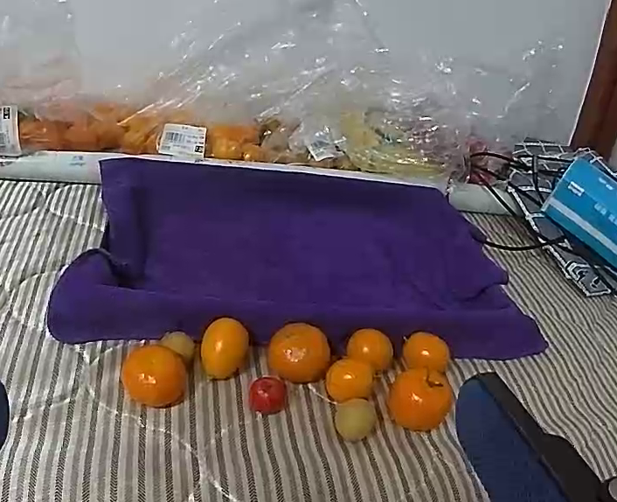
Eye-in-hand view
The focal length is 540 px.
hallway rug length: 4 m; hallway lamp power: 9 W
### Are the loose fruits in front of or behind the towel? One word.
Front

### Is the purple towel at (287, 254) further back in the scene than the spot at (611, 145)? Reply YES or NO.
NO

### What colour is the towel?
The towel is purple.

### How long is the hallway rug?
The hallway rug is 4 m long.

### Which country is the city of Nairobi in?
Kenya

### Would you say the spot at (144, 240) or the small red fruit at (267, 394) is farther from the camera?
The spot at (144, 240)

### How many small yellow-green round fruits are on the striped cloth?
There are two small yellow-green round fruits.

